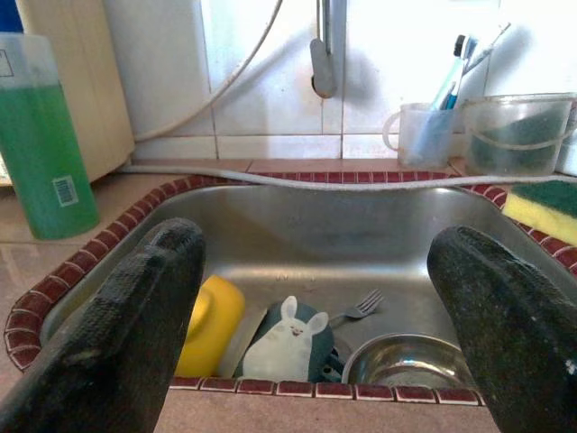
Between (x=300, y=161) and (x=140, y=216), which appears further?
(x=300, y=161)

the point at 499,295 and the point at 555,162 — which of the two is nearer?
the point at 499,295

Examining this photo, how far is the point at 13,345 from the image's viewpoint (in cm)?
21.4

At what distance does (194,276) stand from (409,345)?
13.34 inches

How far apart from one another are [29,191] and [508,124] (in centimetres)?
48.5

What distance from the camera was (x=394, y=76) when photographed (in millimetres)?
494

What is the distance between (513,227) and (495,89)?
238 mm

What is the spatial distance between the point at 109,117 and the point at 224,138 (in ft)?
0.52

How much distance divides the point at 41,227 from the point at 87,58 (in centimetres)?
21.1

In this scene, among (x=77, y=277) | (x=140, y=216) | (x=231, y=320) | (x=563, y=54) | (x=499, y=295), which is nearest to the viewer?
(x=499, y=295)

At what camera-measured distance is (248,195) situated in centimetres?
48.3

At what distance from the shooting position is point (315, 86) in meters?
0.45

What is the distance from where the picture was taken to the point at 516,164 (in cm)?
41.2

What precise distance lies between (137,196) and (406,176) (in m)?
0.34

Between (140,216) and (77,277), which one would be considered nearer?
(77,277)

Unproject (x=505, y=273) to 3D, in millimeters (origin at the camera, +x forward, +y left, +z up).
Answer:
(73, -43, -12)

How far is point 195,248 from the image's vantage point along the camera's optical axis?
0.309 ft

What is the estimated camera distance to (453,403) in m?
0.17

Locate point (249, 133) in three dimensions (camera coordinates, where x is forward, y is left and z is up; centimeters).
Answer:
(54.1, 6.3, 12.1)

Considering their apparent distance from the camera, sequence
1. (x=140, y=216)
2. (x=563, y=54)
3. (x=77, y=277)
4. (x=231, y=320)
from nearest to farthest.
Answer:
(x=77, y=277) → (x=231, y=320) → (x=140, y=216) → (x=563, y=54)

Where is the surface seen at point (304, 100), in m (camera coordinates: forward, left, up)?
(0.516, -0.018, 0.161)

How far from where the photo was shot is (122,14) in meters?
0.49

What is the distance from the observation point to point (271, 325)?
0.35 m
